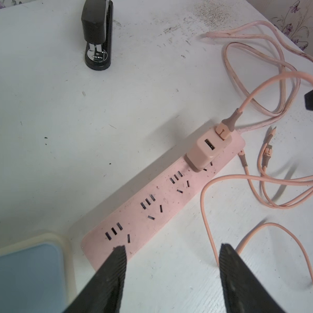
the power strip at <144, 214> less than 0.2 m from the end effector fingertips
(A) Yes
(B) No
(A)

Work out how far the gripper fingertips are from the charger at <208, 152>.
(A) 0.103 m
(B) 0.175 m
(A)

